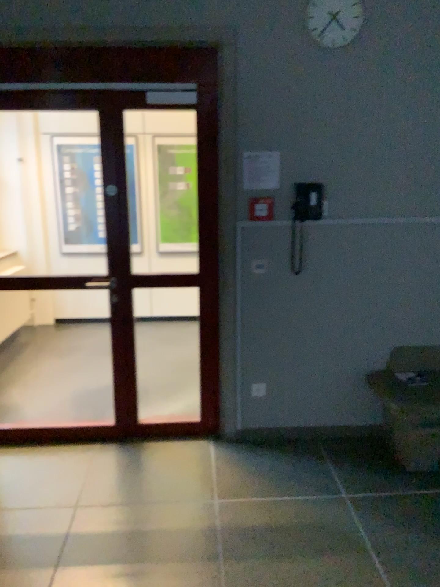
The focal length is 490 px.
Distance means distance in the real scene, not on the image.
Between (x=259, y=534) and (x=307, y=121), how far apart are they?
220cm

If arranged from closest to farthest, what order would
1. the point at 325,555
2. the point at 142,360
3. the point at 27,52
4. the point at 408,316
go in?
the point at 325,555 < the point at 27,52 < the point at 408,316 < the point at 142,360

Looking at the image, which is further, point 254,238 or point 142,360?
point 142,360

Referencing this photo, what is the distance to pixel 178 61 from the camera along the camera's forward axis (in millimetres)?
2770

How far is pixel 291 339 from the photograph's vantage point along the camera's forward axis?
3.13 m

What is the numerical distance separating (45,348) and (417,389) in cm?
349

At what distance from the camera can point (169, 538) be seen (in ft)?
7.59

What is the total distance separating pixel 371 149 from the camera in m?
2.88

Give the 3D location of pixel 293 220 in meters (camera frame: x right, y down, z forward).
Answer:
(0.45, -0.40, 2.96)

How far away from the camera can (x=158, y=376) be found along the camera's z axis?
4262 mm

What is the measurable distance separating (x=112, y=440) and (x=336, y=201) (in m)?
2.06

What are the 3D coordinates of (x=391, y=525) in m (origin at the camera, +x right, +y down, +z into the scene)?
(0.84, 1.16, 2.40)

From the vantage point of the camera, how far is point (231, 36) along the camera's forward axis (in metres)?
2.71

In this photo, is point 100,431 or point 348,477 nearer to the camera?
point 348,477

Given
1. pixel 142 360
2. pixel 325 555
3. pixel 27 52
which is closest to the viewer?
pixel 325 555

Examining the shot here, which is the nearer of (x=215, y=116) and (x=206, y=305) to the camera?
(x=215, y=116)

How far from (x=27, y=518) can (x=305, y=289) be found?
197 cm

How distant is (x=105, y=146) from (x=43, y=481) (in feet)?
6.32

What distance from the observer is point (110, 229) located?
2988 mm

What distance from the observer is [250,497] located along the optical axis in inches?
103

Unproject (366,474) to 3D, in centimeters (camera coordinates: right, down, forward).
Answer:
(84, 106, 280)

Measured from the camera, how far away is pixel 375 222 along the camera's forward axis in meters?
2.98

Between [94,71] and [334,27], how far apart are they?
1356mm
